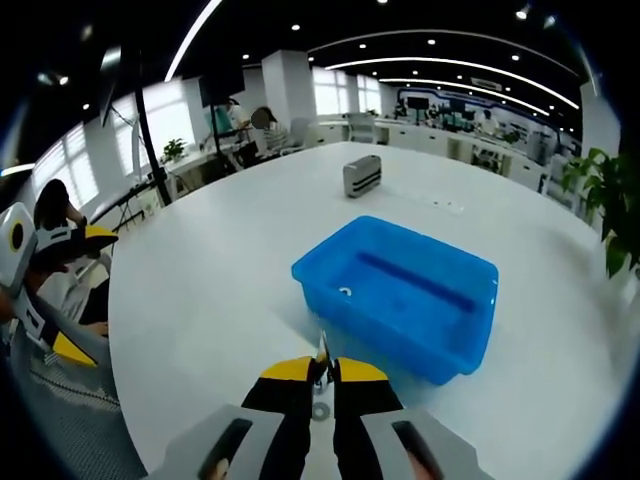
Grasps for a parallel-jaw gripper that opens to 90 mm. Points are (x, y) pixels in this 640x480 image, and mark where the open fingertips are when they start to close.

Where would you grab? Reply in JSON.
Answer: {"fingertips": [[390, 383], [418, 331]]}

